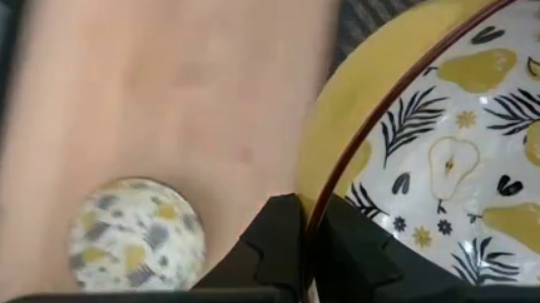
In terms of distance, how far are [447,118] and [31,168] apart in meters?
0.41

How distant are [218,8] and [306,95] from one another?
0.13 metres

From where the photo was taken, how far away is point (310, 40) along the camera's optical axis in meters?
0.41

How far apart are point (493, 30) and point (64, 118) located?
1.306 ft

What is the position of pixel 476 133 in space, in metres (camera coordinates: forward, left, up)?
(0.147, -0.074, 0.007)

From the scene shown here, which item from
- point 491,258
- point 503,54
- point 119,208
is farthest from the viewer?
point 119,208

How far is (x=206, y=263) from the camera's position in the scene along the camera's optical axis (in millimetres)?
404

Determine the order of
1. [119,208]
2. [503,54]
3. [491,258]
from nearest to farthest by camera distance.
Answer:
1. [503,54]
2. [491,258]
3. [119,208]

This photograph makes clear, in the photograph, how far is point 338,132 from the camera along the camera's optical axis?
93 millimetres

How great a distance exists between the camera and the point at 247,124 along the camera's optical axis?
40.7cm

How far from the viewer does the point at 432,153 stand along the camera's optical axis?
0.479ft

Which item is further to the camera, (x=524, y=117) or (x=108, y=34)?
(x=108, y=34)

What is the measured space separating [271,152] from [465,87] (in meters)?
0.28

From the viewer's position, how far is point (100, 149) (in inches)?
16.01

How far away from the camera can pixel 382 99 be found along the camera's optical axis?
0.08 metres

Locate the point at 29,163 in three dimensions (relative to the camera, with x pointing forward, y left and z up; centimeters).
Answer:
(40.6, 24.6, -1.2)

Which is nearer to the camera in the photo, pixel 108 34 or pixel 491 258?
pixel 491 258

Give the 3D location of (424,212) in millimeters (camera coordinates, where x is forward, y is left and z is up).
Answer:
(150, -56, -22)

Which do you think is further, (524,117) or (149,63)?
(149,63)

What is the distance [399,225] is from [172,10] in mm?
345

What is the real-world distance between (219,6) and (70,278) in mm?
313

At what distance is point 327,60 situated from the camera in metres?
0.41

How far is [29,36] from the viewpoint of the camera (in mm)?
408
